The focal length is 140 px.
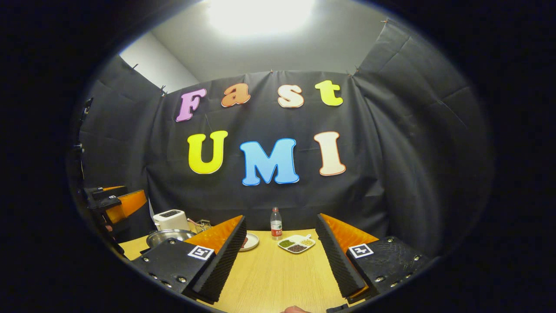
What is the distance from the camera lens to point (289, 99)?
2.950 ft

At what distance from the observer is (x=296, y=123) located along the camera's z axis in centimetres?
86.1

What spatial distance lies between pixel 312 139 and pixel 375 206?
0.63 m

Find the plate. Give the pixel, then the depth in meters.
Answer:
[251, 241], 0.615 meters

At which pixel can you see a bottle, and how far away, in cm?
(275, 224), 65.3 cm

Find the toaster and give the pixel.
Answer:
[170, 219]

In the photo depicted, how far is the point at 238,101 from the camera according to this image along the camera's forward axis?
0.91 metres

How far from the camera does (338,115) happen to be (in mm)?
841

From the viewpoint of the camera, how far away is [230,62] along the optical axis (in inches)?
71.08

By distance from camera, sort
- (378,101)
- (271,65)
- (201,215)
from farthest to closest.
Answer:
1. (271,65)
2. (201,215)
3. (378,101)

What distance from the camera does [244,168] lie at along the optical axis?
0.83 metres

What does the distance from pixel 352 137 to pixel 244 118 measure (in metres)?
0.73

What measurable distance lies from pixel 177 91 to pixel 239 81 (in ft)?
2.07

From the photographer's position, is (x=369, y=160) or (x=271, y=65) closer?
(x=369, y=160)

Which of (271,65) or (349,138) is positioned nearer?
(349,138)

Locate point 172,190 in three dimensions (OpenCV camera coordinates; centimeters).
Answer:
(-77.9, 25.4, 77.4)

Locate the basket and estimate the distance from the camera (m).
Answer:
(200, 225), 0.625 m

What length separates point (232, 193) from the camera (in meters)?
0.81

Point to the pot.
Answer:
(167, 237)

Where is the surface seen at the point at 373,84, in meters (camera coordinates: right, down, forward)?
(0.683, -0.615, 0.680)

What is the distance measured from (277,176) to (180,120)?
2.930 feet

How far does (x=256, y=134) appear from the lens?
0.86m
